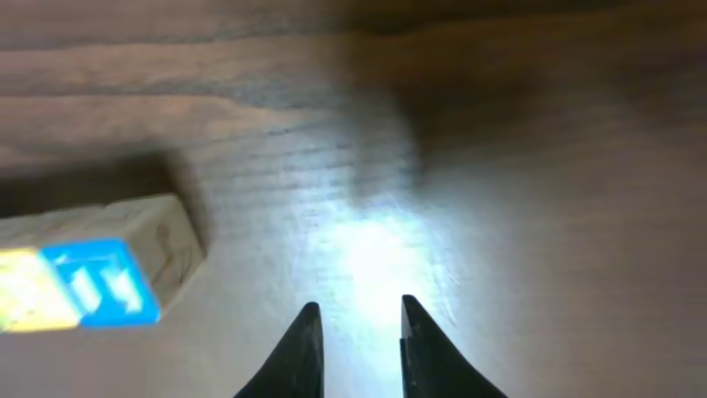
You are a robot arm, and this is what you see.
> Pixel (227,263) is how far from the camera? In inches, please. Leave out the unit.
5.4
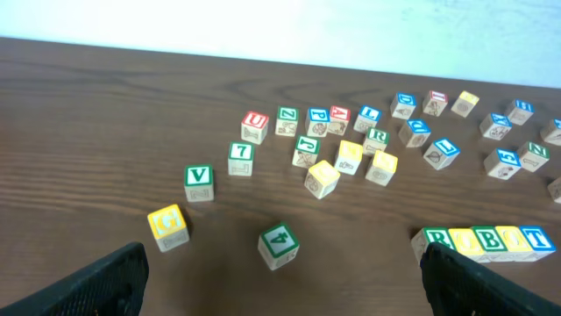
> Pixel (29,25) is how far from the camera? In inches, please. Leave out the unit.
20.0
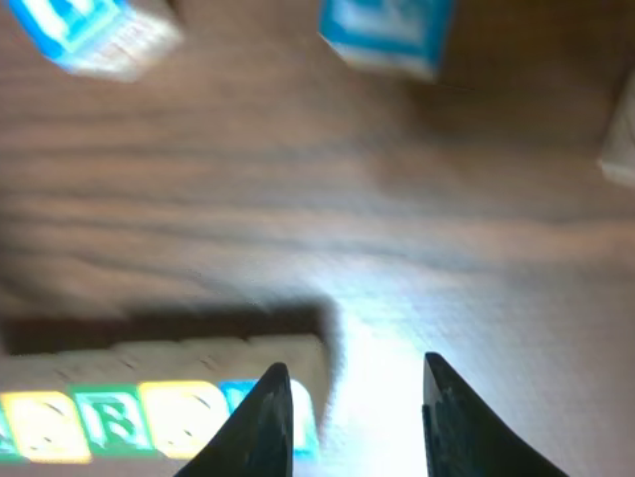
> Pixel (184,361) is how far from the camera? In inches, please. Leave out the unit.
6.6
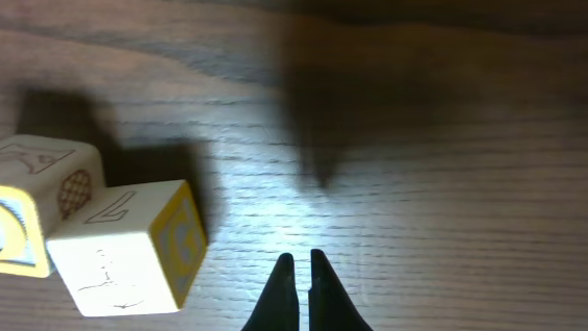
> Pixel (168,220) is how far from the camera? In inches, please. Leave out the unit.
3.9
